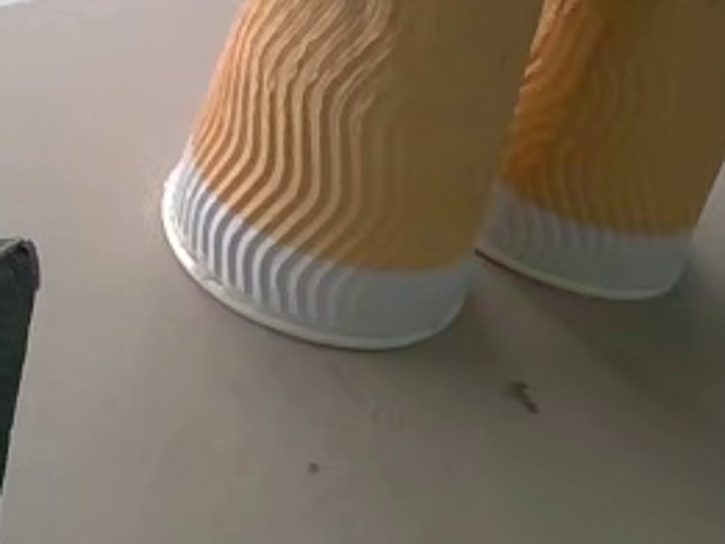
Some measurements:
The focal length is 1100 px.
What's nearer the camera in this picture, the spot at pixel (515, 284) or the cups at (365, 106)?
the cups at (365, 106)
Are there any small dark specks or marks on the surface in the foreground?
yes, a couple
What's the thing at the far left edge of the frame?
It's a dark, greenish-black object that is mostly cut off by the frame, possibly part of the gripper.
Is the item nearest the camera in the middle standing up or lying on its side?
standing up
